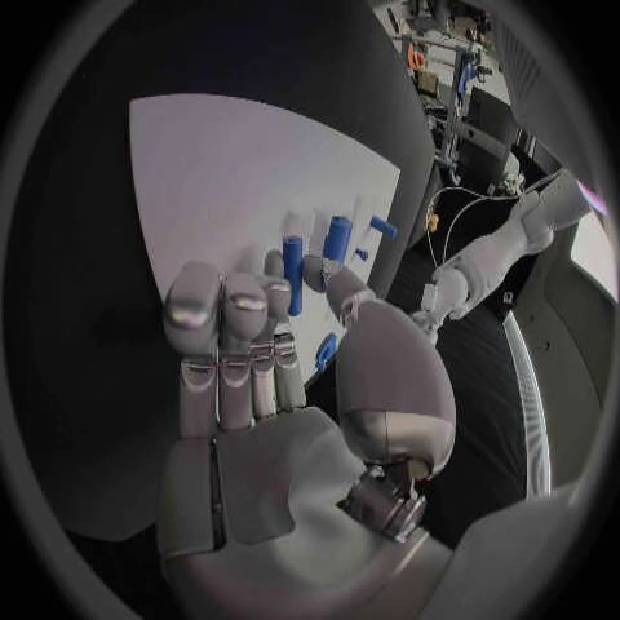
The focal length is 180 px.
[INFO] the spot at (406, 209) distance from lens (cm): 41.1
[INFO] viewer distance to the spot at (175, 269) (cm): 9.4
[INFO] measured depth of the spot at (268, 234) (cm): 13.7
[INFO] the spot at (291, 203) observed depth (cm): 13.8
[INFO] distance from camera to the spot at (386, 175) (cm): 23.4
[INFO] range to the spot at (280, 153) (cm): 10.8
